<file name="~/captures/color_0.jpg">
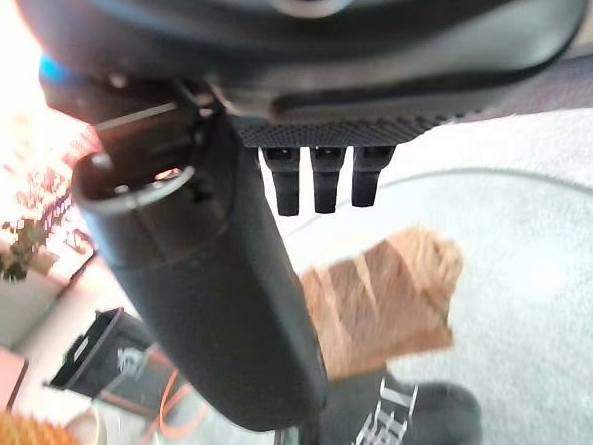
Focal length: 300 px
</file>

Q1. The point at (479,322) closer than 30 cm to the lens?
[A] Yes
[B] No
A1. [B] No

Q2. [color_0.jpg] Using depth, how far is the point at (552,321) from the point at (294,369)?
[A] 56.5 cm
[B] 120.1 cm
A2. [A] 56.5 cm

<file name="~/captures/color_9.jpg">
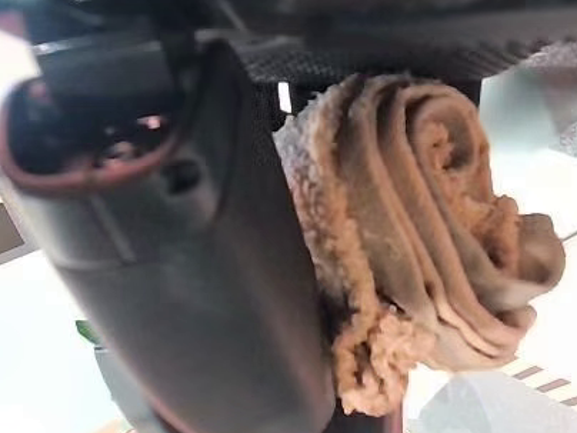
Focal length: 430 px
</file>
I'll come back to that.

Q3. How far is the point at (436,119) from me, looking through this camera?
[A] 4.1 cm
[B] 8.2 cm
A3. [B] 8.2 cm

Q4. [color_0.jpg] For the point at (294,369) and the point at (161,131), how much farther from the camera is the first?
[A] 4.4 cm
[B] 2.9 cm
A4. [B] 2.9 cm

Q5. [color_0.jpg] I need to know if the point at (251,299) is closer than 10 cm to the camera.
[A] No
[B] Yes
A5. [B] Yes

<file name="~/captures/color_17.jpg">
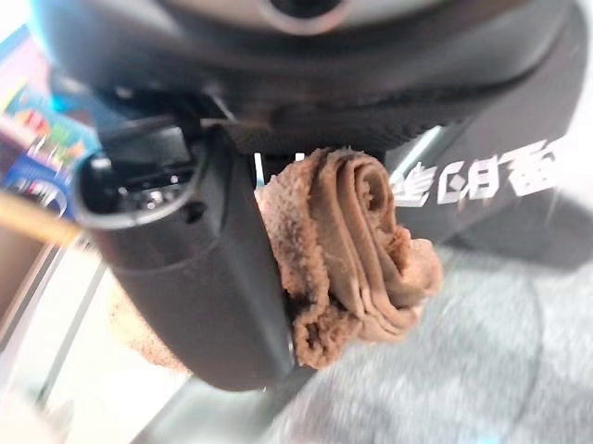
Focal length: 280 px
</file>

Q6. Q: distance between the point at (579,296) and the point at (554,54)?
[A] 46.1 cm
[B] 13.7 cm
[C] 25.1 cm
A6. [B] 13.7 cm

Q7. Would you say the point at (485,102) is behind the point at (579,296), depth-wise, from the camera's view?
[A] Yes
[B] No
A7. [B] No

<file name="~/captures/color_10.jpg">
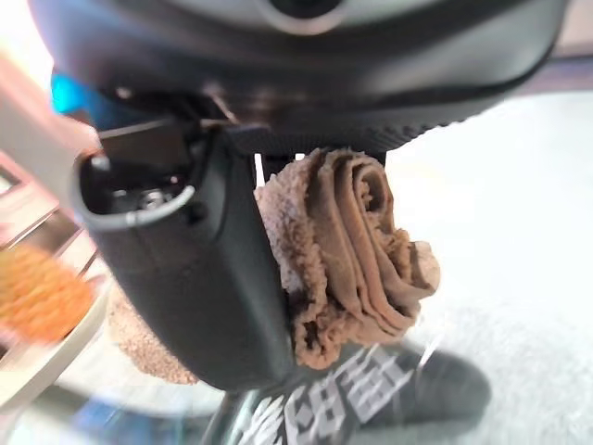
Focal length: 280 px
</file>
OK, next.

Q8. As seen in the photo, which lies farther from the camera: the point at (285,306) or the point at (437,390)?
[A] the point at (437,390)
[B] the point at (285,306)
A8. [A] the point at (437,390)

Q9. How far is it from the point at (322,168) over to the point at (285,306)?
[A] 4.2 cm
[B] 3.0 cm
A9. [A] 4.2 cm

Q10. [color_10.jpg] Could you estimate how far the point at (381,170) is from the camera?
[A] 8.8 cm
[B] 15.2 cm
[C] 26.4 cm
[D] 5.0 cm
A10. [A] 8.8 cm

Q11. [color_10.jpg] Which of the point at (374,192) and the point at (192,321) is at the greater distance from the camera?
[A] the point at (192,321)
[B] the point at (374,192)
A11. [B] the point at (374,192)

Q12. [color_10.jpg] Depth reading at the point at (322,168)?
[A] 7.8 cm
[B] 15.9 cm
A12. [A] 7.8 cm

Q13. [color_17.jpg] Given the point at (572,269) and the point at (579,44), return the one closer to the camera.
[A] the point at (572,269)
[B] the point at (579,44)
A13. [A] the point at (572,269)

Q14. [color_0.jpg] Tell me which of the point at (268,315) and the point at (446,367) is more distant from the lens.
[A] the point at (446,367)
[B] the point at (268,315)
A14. [A] the point at (446,367)

